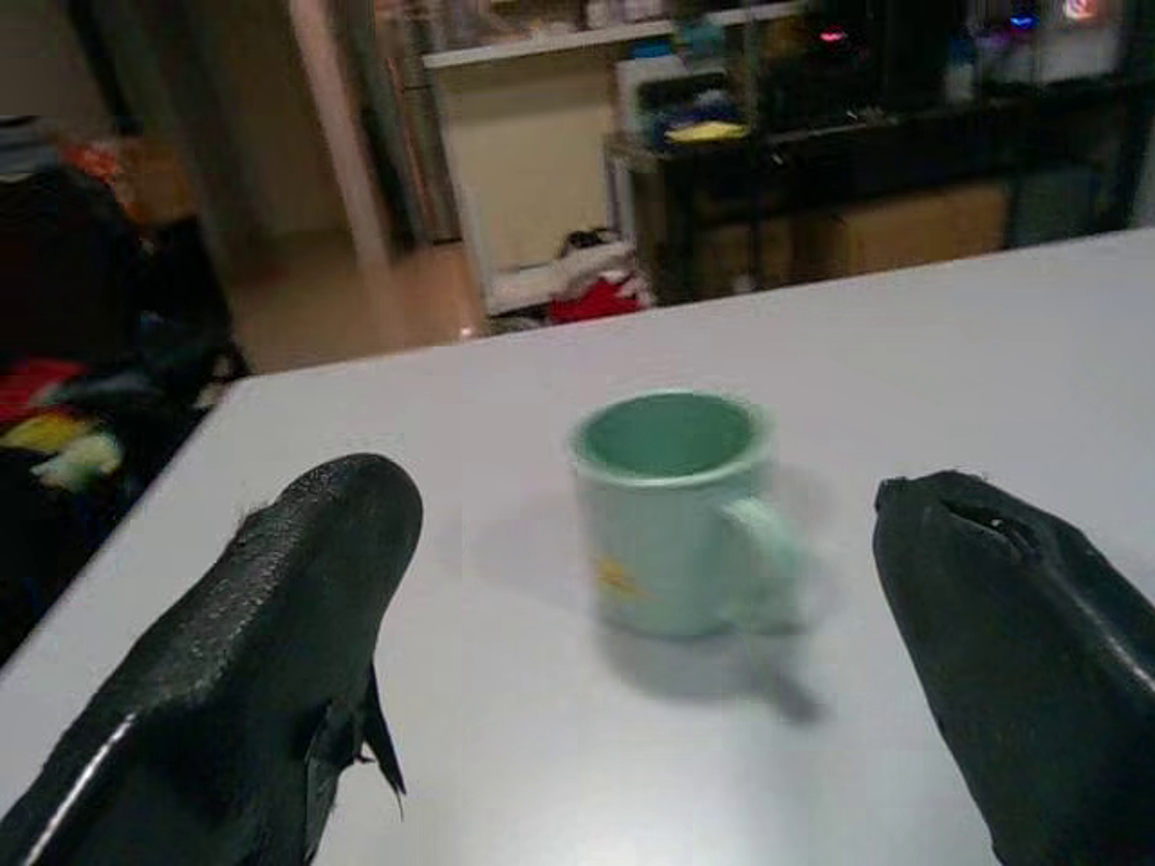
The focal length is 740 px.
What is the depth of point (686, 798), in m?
0.244
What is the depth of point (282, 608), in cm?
6.5
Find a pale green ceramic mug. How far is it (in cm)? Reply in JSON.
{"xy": [695, 558], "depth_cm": 28.8}
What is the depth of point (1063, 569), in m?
0.069
